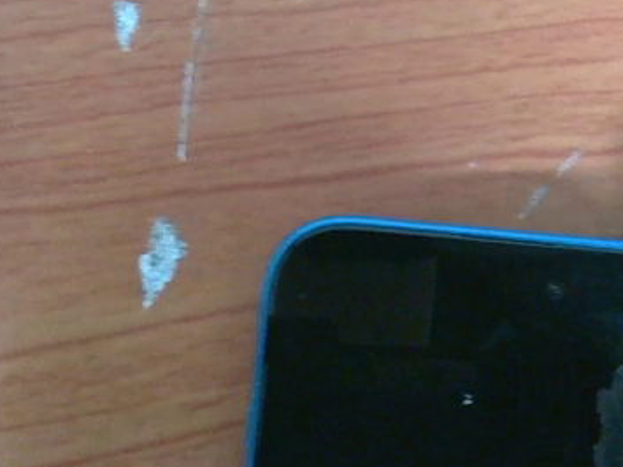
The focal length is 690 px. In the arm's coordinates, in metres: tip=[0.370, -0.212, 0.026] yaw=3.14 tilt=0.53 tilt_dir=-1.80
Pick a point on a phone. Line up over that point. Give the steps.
Phone: at (436, 359)
Spot straight below the gripper: (281, 398)
Offset right in the image: about 0.022 m
Offset up in the image: about 0.006 m
Image right, in the arm's axes = (cos(yaw), sin(yaw)) = (cos(3.14), sin(3.14)) = (-1.000, 0.002)
Image up, in the arm's axes = (-sin(yaw), cos(yaw)) = (-0.002, -1.000)
Move = offset right * image right + offset up * image up = 0.022 * (-1.000, 0.002) + 0.006 * (-0.002, -1.000) = (-0.022, -0.006) m
Target = tip + move = (0.370, -0.212) + (-0.022, -0.006) = (0.348, -0.218) m
Length of the move = sqrt((-0.022)^2 + (-0.006)^2) = 0.023 m
Already lined up (within 0.02 m)? 0.023 >= 0.02, so no
